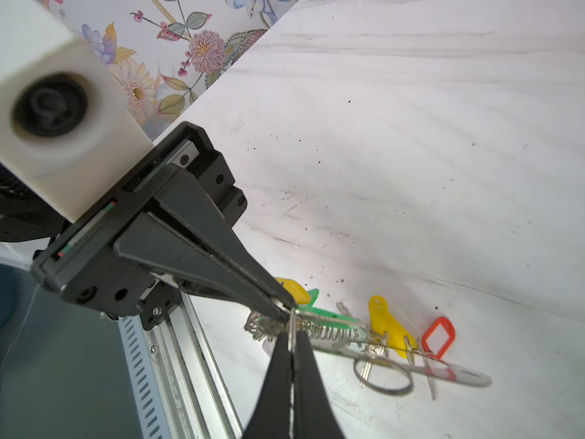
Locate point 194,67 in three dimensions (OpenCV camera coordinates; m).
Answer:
(-0.232, -0.336, 0.561)

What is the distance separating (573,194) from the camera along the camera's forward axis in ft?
0.84

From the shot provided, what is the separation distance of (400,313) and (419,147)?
0.20 metres

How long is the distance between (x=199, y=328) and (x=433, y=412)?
291mm

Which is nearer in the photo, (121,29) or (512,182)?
(512,182)

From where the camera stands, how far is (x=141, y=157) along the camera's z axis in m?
0.13

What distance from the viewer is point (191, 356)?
13.59 inches

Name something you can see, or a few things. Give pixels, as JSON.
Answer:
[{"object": "hoop", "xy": [457, 374]}]

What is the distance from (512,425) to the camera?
22.1 centimetres

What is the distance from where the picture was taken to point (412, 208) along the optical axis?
0.31 m

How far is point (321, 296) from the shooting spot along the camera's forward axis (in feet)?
1.02

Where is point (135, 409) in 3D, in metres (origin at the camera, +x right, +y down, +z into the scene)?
(-0.216, 0.243, 0.347)

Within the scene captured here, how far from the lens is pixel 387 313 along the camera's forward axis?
27.9 cm

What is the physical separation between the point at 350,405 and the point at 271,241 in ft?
0.66

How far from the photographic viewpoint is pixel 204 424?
0.31 metres

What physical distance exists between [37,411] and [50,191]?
1.764 ft

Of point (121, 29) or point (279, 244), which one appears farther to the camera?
point (121, 29)

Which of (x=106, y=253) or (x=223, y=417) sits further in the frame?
(x=223, y=417)
